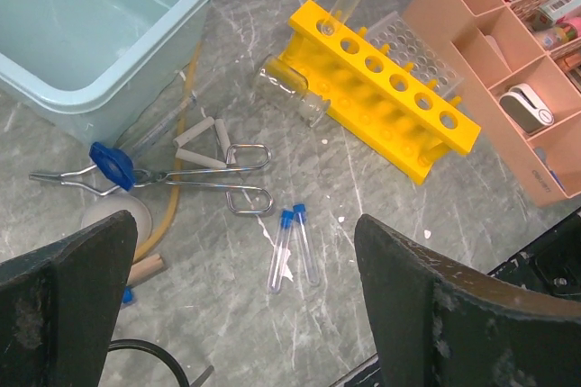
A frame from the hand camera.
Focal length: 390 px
The remaining forward travel before the fingers are even with the teal tub at (x=74, y=27) is 325 millimetres.
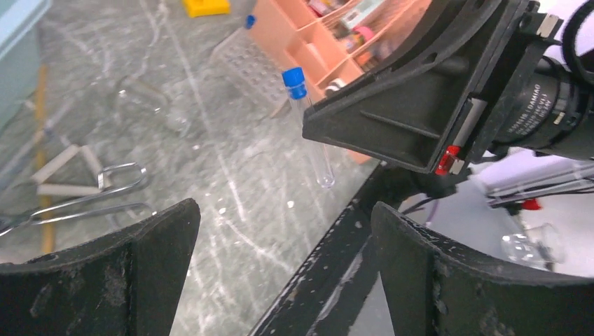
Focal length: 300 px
The remaining forward travel before the fingers are even with the wooden stick at (x=48, y=231) is 59 millimetres.
